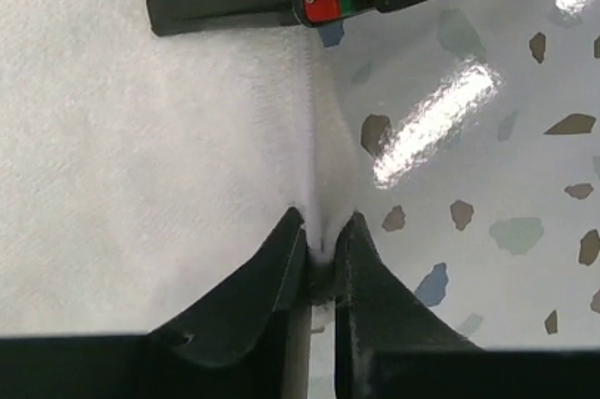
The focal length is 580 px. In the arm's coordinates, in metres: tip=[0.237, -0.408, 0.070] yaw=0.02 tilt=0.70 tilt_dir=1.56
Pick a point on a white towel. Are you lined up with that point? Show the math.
White towel: pixel (52, 108)
Spot straight below the gripper: (325, 179)
Error right in the picture ≈ -0.093 m
Error up in the picture ≈ 0.023 m
Picture right, in the arm's axes = (cos(yaw), sin(yaw)) = (cos(0.02), sin(0.02)) = (1.000, 0.020)
Picture up, in the arm's axes = (-sin(yaw), cos(yaw)) = (-0.020, 1.000)
Move = error right × picture right + error up × picture up = -0.093 × (1.000, 0.020) + 0.023 × (-0.020, 1.000) = (-0.093, 0.021) m
Target = tip + move = (0.237, -0.408) + (-0.093, 0.021) = (0.144, -0.387) m
Distance to move = √((-0.093)² + 0.021²) = 0.095 m
Lined up (within 0.02 m)? 0.095 ≥ 0.02, so no
